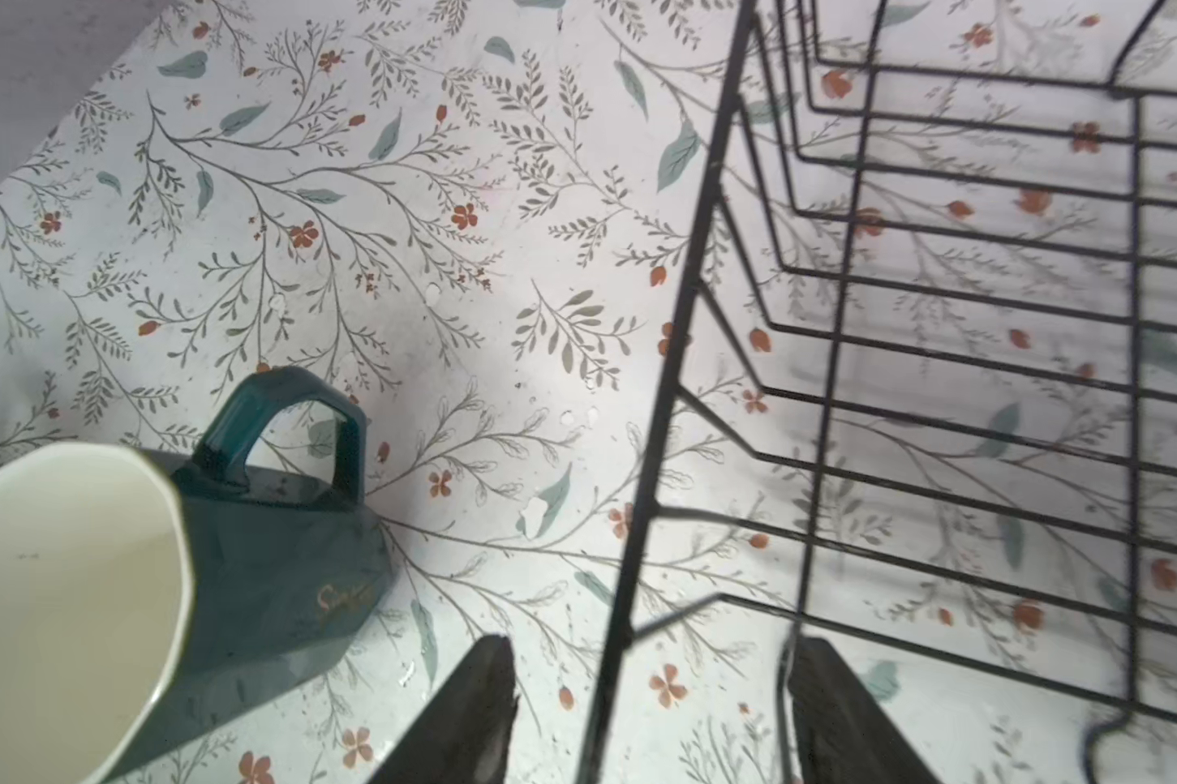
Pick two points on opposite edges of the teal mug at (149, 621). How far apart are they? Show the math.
Physical size ≈ 8.5 cm
Edge pixels: (61, 442), (204, 732)
Size in the image = √((204 − 61)² + (732 − 442)²) = 323 px
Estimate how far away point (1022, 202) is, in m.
0.251
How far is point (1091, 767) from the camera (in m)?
0.196
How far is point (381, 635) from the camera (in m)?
0.237
